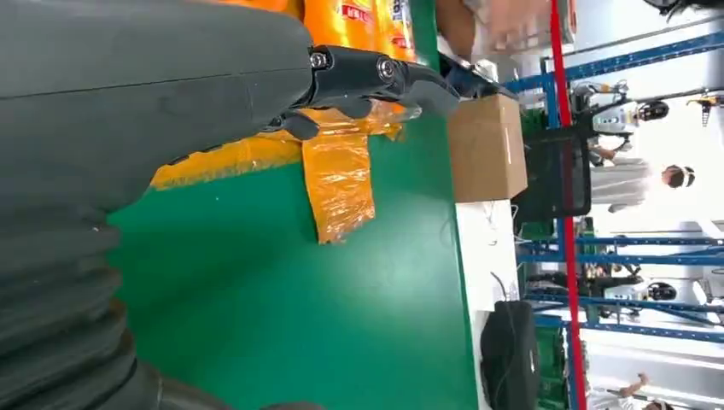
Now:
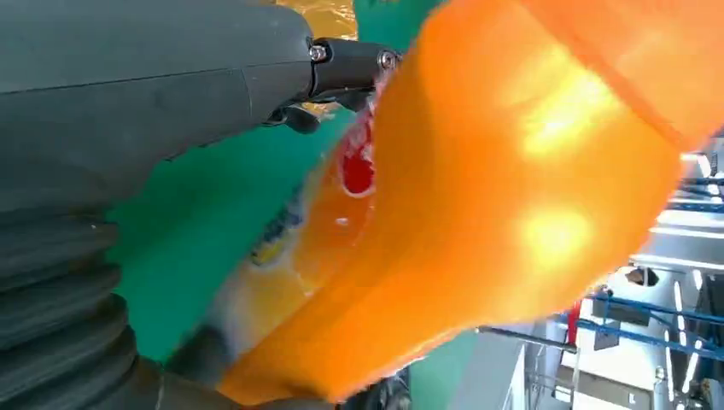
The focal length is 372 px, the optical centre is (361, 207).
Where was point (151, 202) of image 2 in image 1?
[168, 321]
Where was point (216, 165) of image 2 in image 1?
[236, 284]
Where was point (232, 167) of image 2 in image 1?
[251, 287]
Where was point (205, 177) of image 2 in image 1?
[224, 296]
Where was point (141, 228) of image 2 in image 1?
[152, 350]
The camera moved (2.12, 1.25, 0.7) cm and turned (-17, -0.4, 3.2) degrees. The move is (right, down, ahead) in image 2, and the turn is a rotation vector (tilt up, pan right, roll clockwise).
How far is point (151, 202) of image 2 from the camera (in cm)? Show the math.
Same point in image 1: (168, 321)
Lens distortion: small
Corrected for the turn = (168, 321) rotated by (17, 0.4, -3.2) degrees = (184, 217)
Shift in x = 184 - 151 = 33 px
Pixels from centre = 184 - 361 = -177 px
Depth = (focal length * move right - pixels from centre * move ahead) / shift = (372 * 2.12 - (-177) * 0.7) / 33 = (788.64 - (-123.9)) / 33 = 912.54 / 33 = 27.7 cm
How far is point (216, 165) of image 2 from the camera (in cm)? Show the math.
Same point in image 1: (236, 284)
Lens distortion: small
Corrected for the turn = (236, 284) rotated by (17, 0.4, -3.2) degrees = (243, 179)
Shift in x = 243 - 216 = 27 px
Pixels from centre = 243 - 361 = -118 px
Depth = (focal length * move right - pixels from centre * move ahead) / shift = (372 * 2.12 - (-118) * 0.7) / 27 = (788.64 - (-82.6)) / 27 = 871.24 / 27 = 32.3 cm
